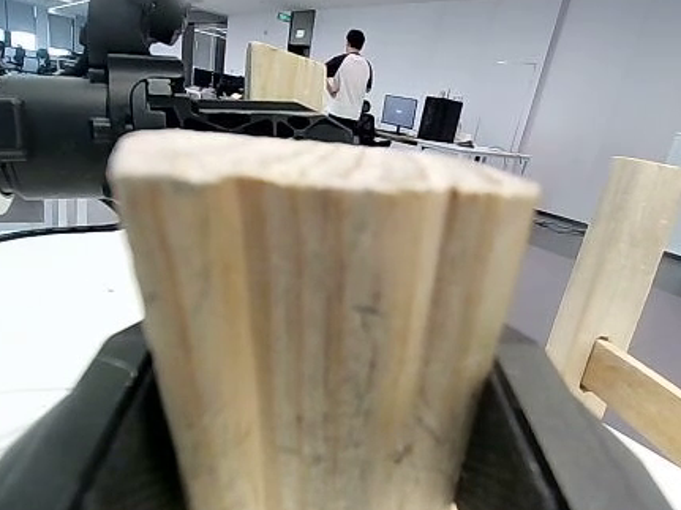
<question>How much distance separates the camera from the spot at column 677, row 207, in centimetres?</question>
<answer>21.9 centimetres</answer>
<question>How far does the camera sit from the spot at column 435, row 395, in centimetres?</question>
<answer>6.6 centimetres</answer>
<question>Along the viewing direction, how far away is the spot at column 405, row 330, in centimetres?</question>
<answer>6.1 centimetres</answer>
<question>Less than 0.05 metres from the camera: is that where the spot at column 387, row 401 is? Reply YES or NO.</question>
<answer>NO</answer>
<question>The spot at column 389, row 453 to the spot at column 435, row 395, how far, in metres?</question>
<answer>0.011 metres</answer>
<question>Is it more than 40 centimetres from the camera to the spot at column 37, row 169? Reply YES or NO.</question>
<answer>NO</answer>
